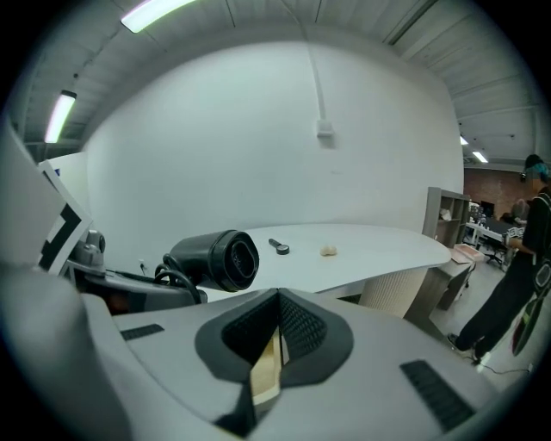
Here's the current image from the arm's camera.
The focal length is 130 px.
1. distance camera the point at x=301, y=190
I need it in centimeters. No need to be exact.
It's 75 centimeters away.
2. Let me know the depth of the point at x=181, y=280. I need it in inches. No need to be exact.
It's roughly 4 inches from the lens.
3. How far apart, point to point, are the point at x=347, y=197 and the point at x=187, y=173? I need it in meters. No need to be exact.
The distance is about 1.05 meters.
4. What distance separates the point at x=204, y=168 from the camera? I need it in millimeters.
Roughly 725 millimeters from the viewpoint.
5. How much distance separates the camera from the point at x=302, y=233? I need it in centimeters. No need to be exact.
Maybe 64 centimeters.
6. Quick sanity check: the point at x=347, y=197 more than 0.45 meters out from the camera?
Yep.
